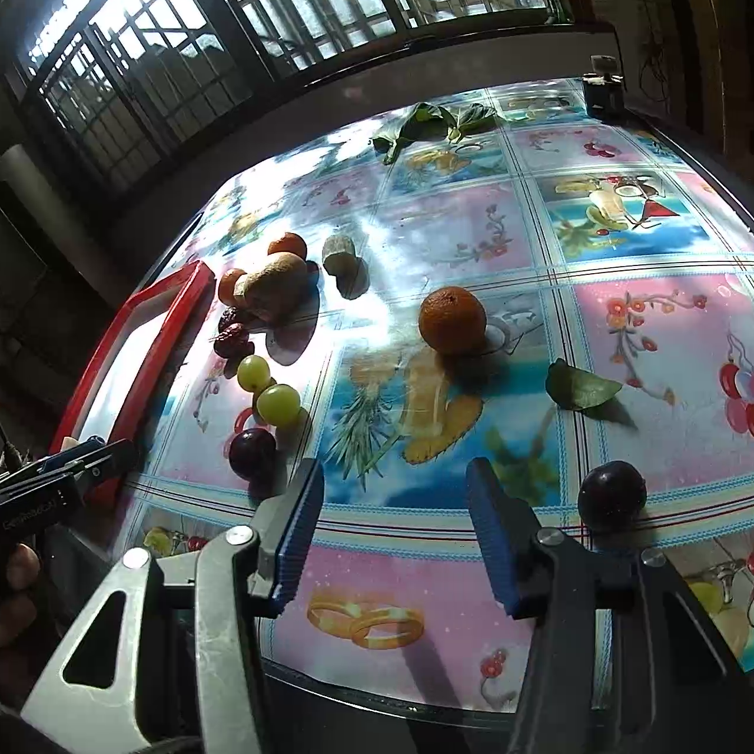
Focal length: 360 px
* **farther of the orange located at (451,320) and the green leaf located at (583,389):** the orange
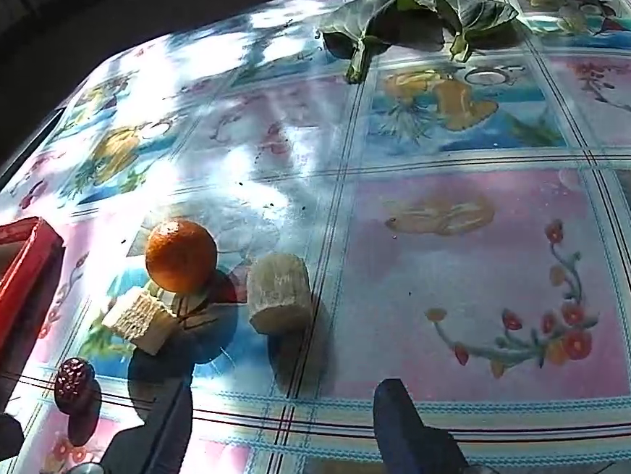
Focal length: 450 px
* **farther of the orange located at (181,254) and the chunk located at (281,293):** the orange
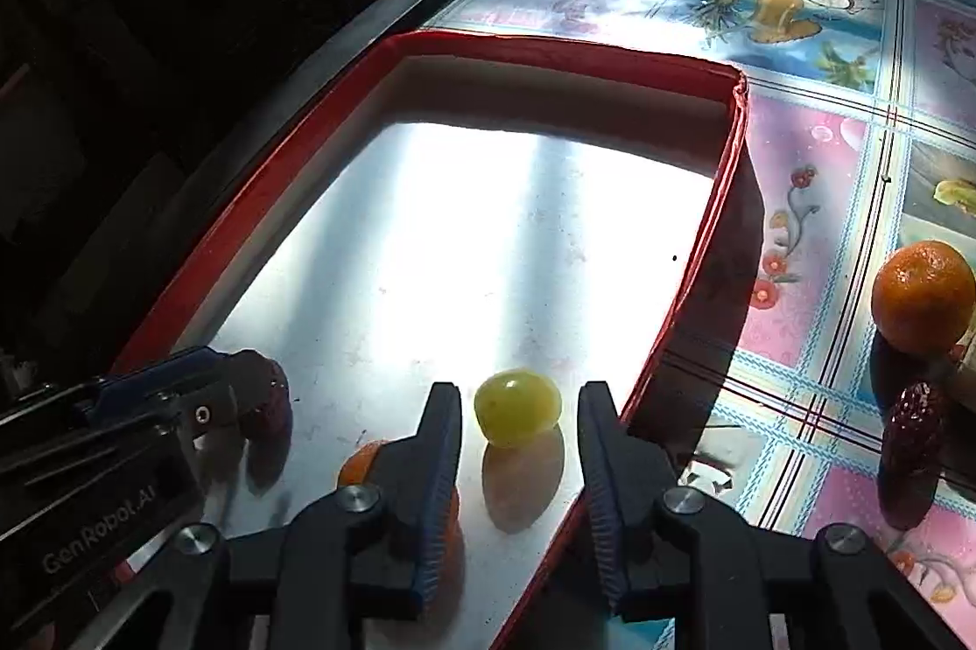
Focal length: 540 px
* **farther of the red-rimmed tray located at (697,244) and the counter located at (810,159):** the counter
